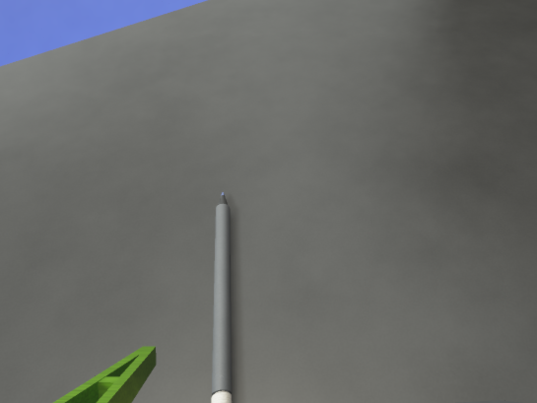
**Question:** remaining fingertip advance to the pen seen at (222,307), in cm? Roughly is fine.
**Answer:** 10

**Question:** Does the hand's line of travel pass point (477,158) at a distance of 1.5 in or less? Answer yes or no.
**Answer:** No.

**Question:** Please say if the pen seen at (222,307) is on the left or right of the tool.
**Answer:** left

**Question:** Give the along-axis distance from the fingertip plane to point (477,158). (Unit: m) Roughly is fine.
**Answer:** 0.18

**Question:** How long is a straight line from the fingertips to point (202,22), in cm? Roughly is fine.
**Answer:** 41

